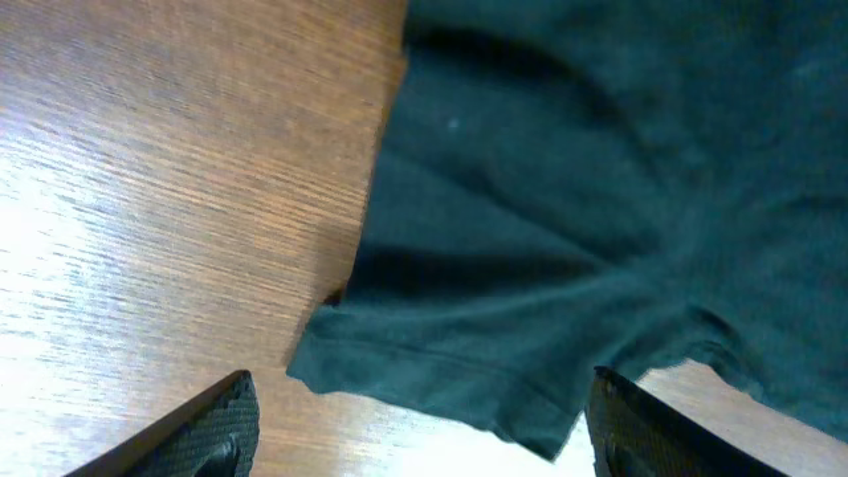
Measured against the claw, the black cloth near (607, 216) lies right.
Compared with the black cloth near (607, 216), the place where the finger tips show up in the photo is lower.
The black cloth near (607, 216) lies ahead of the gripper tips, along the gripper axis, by 2.7 in.
